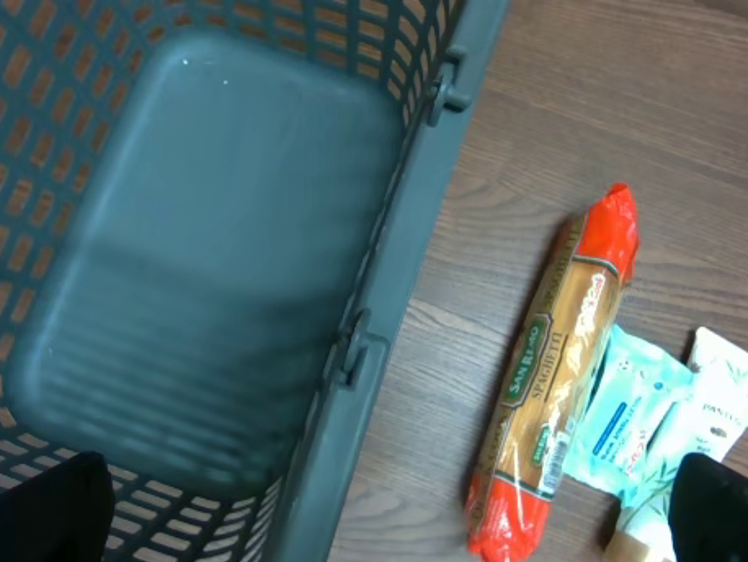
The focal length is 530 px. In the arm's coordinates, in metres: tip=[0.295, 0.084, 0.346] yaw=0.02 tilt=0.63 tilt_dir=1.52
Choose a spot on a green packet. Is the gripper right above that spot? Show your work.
Green packet: at (644, 378)
Going straight down, the gripper lands at: (359, 410)
Gap right in the image ≈ 0.228 m
Gap up in the image ≈ 0.026 m
Image right, in the arm's axes = (cos(yaw), sin(yaw)) = (cos(0.02), sin(0.02)) = (1.000, 0.020)
Image up, in the arm's axes = (-sin(yaw), cos(yaw)) = (-0.020, 1.000)
Move = gap right × image right + gap up × image up = 0.228 × (1.000, 0.020) + 0.026 × (-0.020, 1.000) = (0.227, 0.031) m
New position = tip + move = (0.295, 0.084) + (0.227, 0.031) = (0.522, 0.115) m
Distance to move = √(0.227² + 0.031²) = 0.229 m
Lined up (within 0.02 m)? 0.229 ≥ 0.02, so no
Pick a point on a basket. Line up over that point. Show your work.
Basket: at (157, 169)
Going straight down, the gripper lands at: (359, 410)
Gap right in the image ≈ -0.172 m
Gap up in the image ≈ 0.196 m
Image right, in the arm's axes = (cos(yaw), sin(yaw)) = (cos(0.02), sin(0.02)) = (1.000, 0.020)
Image up, in the arm's axes = (-sin(yaw), cos(yaw)) = (-0.020, 1.000)
Move = gap right × image right + gap up × image up = -0.172 × (1.000, 0.020) + 0.196 × (-0.020, 1.000) = (-0.176, 0.193) m
New position = tip + move = (0.295, 0.084) + (-0.176, 0.193) = (0.119, 0.277) m
Distance to move = √((-0.176)² + 0.193²) = 0.261 m
Lined up before moving (within 0.02 m)? 0.261 ≥ 0.02, so no
